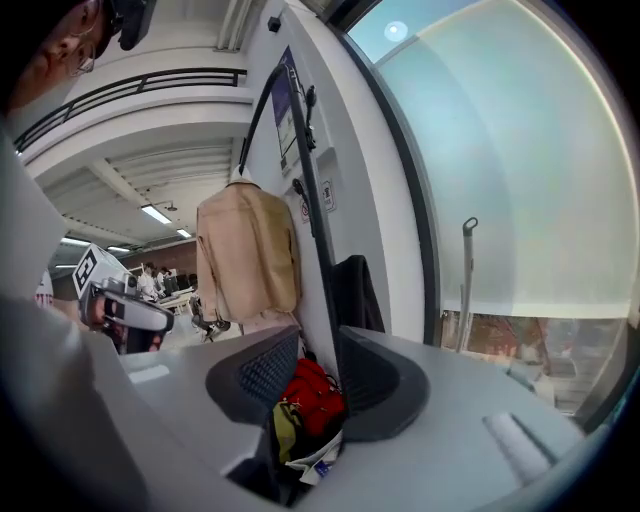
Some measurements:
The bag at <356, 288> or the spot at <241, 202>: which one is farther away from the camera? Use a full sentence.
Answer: As for the bag at <356, 288> and the spot at <241, 202>, the farther away is the spot at <241, 202>.
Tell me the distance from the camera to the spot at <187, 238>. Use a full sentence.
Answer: Relative to the camera, the spot at <187, 238> sits at a depth of 444.2 cm.
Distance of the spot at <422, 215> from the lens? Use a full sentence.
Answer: The spot at <422, 215> lies at roughly 47.9 cm from the camera.
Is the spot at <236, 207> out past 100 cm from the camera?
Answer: No.
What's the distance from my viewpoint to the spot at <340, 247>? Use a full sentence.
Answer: In this image, the depth of the spot at <340, 247> is roughly 54.0 cm.
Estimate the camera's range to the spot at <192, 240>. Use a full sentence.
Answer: Measured from the camera, the spot at <192, 240> is 454.6 cm away.
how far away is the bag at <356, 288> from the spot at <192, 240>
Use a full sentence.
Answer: Measured in 3D, the distance from the spot at <192, 240> to the bag at <356, 288> is 639.5 cm.
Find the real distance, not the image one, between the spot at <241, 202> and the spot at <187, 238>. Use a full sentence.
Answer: The segment joining the spot at <241, 202> and the spot at <187, 238> has a length of 570.5 cm.
